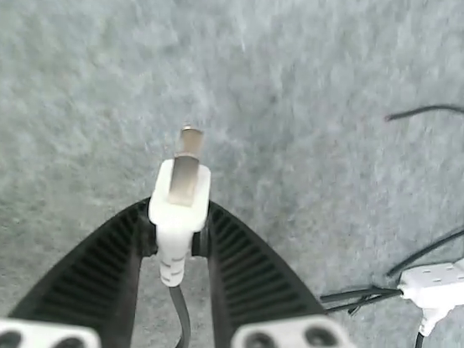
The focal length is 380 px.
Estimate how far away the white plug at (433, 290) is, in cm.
30.7
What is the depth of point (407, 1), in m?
0.233
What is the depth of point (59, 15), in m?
0.181
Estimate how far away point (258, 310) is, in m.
0.083
